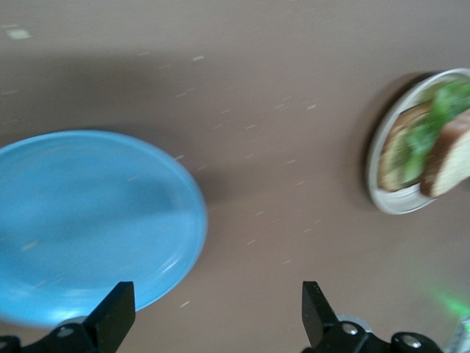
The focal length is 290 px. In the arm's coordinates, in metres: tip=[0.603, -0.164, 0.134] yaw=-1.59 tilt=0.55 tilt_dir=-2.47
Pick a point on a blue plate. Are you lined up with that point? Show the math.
Blue plate: at (100, 209)
Where the gripper would land: (177, 188)
Error right in the image ≈ -0.070 m
Error up in the image ≈ -0.011 m
Image right, in the arm's axes = (cos(yaw), sin(yaw)) = (cos(-1.59), sin(-1.59)) = (-0.019, -1.000)
Image up, in the arm's axes = (-sin(yaw), cos(yaw)) = (1.000, -0.019)
Move = error right × image right + error up × image up = -0.070 × (-0.019, -1.000) + (-0.011) × (1.000, -0.019) = (-0.010, 0.070) m
New position = tip + move = (0.603, -0.164) + (-0.010, 0.070) = (0.593, -0.094) m
Distance to move = √((-0.010)² + 0.070²) = 0.071 m
Lined up (within 0.02 m)? 0.071 ≥ 0.02, so no
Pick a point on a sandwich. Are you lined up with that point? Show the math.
Sandwich: at (427, 146)
Where the gripper would land: (177, 188)
Error right in the image ≈ 0.283 m
Error up in the image ≈ 0.006 m
Image right, in the arm's axes = (cos(yaw), sin(yaw)) = (cos(-1.59), sin(-1.59)) = (-0.019, -1.000)
Image up, in the arm's axes = (-sin(yaw), cos(yaw)) = (1.000, -0.019)
Move = error right × image right + error up × image up = 0.283 × (-0.019, -1.000) + 0.006 × (1.000, -0.019) = (0.001, -0.283) m
New position = tip + move = (0.603, -0.164) + (0.001, -0.283) = (0.604, -0.447) m
Distance to move = √(0.001² + (-0.283)²) = 0.283 m
Lined up (within 0.02 m)? 0.283 ≥ 0.02, so no
